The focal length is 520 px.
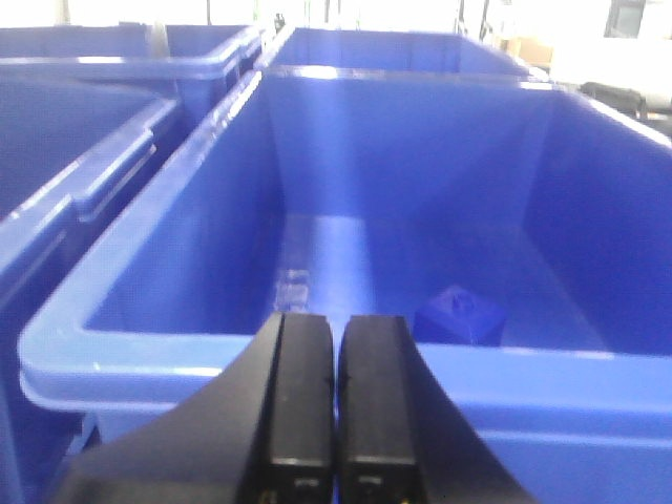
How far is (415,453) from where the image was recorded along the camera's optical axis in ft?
0.241

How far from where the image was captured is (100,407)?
0.496ft

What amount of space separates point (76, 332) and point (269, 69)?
1.520 ft

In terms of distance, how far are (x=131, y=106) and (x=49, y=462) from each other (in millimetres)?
303

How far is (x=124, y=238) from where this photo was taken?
0.694 feet

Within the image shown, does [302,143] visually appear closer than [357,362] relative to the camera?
No

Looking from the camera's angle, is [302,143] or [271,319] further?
[302,143]

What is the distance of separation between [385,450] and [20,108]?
49.4 cm

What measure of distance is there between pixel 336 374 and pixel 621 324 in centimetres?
38.2

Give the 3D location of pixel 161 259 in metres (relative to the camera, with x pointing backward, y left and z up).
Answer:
(-0.232, 0.073, -0.014)

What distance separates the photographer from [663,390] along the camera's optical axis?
0.148m

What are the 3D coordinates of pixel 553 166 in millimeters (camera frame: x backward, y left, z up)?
(-544, -239, 65)

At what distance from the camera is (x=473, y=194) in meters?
0.601

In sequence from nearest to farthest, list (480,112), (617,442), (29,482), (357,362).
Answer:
(357,362) < (617,442) < (29,482) < (480,112)

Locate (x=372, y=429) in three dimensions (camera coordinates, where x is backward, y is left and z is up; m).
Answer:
(-0.079, -0.007, -0.031)

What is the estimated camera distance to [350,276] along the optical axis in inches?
19.82

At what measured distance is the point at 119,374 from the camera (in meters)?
0.147

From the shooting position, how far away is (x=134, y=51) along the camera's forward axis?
0.778m

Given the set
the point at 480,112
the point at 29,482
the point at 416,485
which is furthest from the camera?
the point at 480,112

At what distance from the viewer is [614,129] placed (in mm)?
441

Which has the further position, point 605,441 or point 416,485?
point 605,441

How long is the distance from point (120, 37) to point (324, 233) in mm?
459

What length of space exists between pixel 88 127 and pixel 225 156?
179mm
